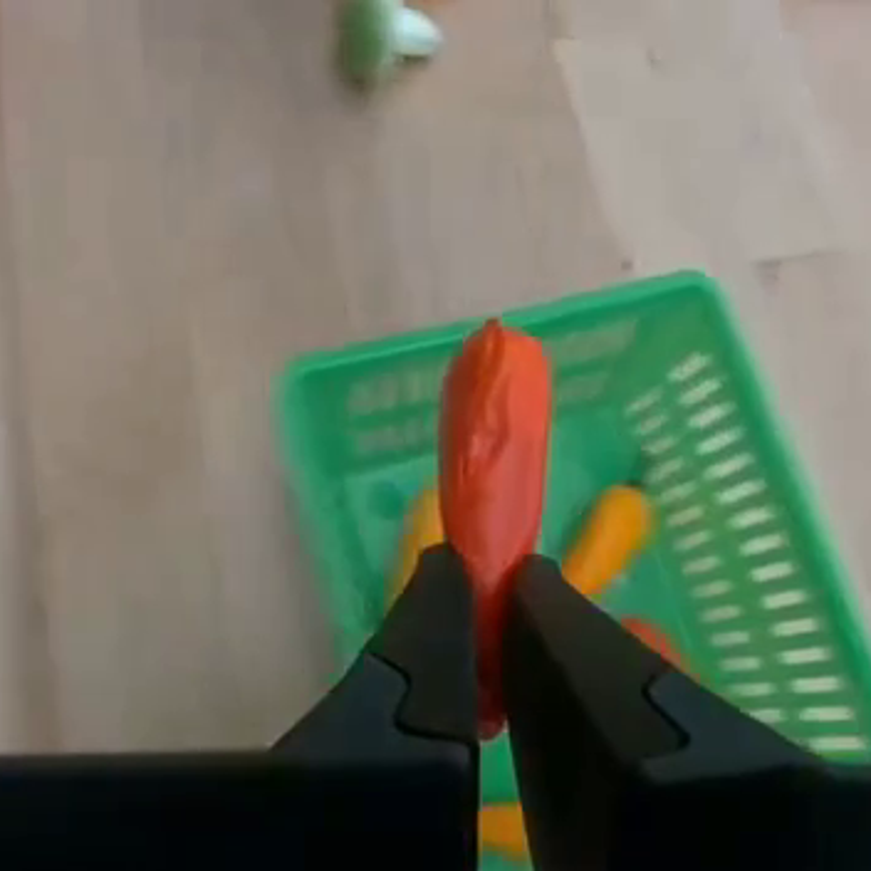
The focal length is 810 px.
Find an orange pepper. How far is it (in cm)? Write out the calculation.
Location: (498, 407)
Edge pixels: (443, 524), (539, 534)
Span in the image = √((539 − 443)² + (534 − 524)²) = 97 px
Real span ≈ 1.3 cm
Depth = focal length × real span / span in the image = 810 × 1.3 / 97 = 10.9 cm
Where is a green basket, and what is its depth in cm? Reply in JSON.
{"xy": [733, 582], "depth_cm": 21.2}
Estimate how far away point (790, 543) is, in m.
0.190
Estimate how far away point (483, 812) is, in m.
0.205
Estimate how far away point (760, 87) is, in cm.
29.4
